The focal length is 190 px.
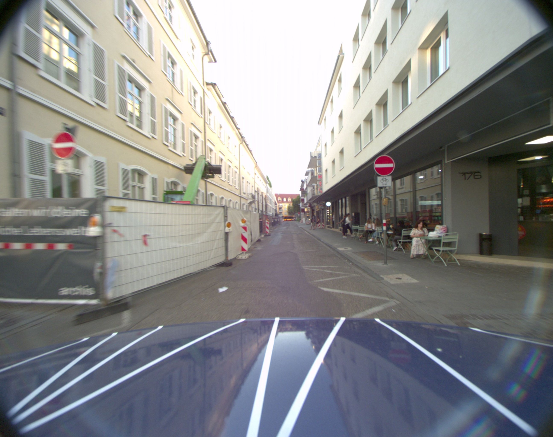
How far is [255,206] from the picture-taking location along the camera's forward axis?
1575 inches

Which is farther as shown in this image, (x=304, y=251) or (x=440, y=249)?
(x=304, y=251)

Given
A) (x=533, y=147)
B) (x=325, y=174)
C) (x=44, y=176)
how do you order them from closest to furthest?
(x=533, y=147), (x=44, y=176), (x=325, y=174)

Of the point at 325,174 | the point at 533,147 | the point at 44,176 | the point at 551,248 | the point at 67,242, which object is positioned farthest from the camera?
the point at 325,174

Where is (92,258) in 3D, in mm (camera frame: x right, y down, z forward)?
(-2987, 617, 3133)

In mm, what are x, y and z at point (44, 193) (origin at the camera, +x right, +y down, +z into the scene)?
(-6523, -773, 5437)

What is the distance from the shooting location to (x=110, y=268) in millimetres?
3339

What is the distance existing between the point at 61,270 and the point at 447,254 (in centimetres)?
864

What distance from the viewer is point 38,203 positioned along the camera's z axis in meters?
5.30

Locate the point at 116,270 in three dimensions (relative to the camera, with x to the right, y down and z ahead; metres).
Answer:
(-2.85, 0.89, 3.44)

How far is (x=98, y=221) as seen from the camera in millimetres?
3172

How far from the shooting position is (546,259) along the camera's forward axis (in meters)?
5.51

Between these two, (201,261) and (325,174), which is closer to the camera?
(201,261)

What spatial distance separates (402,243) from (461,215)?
6.69 feet

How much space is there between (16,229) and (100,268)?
4.89ft

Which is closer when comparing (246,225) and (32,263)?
(32,263)

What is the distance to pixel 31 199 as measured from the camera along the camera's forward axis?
5133 mm

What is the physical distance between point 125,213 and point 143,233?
524mm

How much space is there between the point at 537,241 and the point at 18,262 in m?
14.0

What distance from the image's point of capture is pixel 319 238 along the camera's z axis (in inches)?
596

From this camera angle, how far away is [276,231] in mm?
22919

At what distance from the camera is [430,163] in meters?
6.48

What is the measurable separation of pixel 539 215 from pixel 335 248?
7.39 m
